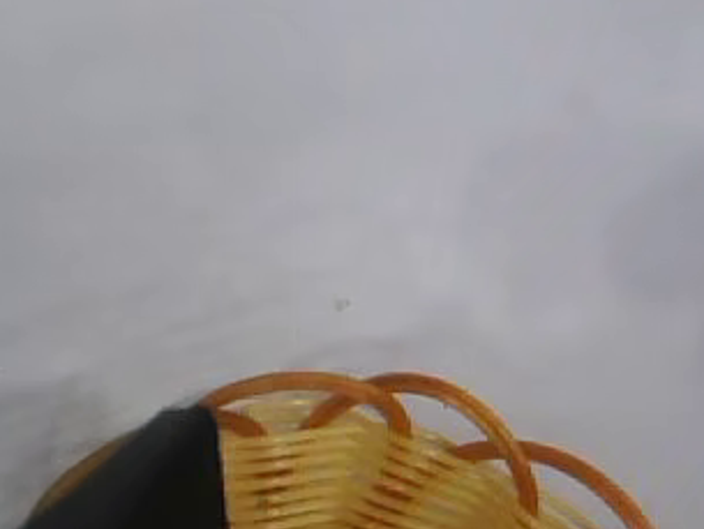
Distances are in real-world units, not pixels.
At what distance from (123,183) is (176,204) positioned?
1.2 cm

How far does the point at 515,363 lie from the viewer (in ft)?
0.898

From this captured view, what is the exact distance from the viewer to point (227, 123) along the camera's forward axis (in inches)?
10.86

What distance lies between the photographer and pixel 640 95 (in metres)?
0.297

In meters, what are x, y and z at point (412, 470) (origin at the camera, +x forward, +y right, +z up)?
(0.223, 0.011, -0.038)

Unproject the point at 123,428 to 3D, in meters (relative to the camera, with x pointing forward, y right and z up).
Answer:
(0.255, -0.046, -0.034)

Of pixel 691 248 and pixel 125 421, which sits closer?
pixel 125 421

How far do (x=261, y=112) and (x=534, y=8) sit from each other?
0.248 feet

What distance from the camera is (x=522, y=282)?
27.9 cm

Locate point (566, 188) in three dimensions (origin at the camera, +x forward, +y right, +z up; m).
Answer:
(0.287, 0.052, 0.019)

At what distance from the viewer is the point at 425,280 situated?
0.275 metres

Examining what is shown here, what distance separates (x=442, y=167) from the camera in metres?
0.283

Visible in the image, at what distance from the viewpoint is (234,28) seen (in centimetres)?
28.2

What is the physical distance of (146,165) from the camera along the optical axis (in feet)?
0.886

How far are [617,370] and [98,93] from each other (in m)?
0.134

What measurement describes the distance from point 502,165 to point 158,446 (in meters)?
0.186

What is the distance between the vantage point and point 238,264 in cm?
26.8

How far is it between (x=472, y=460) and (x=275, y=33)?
11.6cm

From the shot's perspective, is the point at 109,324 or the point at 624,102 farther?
the point at 624,102

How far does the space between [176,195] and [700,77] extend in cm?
13.7
